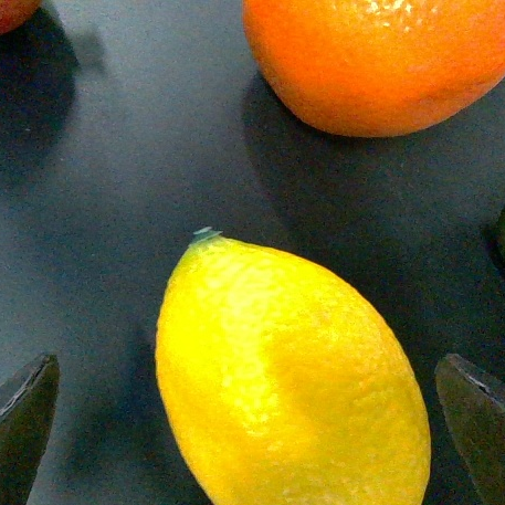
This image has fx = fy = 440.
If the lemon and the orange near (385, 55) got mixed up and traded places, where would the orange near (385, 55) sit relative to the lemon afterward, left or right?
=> left
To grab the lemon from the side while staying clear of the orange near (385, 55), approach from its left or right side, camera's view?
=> left
